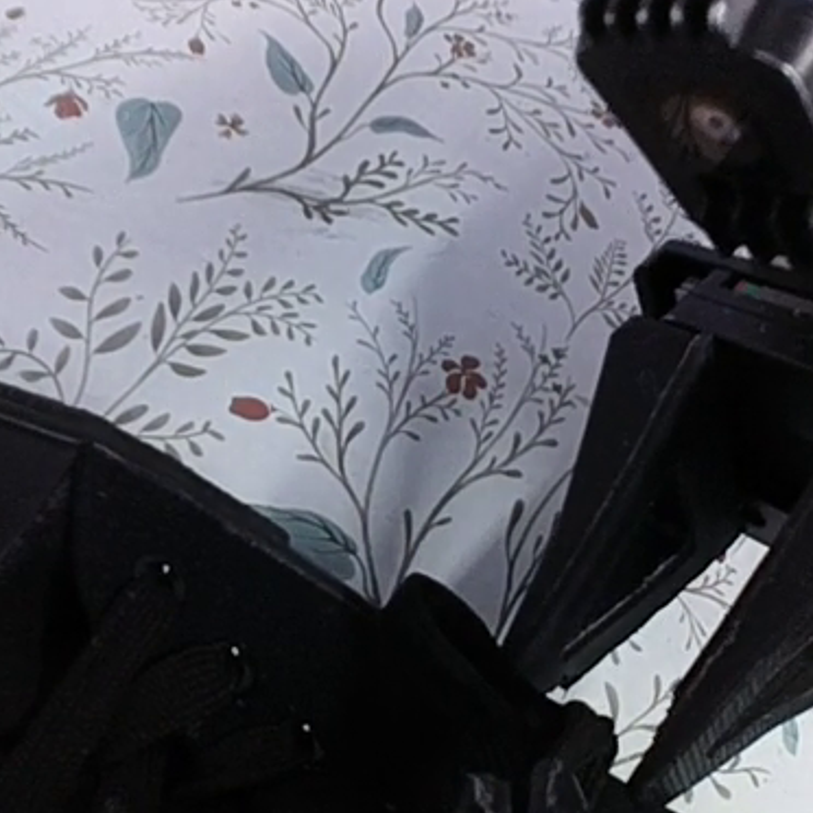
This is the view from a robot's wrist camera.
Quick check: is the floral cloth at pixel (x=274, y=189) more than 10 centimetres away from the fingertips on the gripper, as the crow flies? Yes
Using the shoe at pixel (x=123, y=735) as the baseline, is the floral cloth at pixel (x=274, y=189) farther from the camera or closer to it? farther
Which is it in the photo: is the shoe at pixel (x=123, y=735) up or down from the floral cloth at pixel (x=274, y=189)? down
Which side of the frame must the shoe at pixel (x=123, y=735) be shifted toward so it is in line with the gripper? right
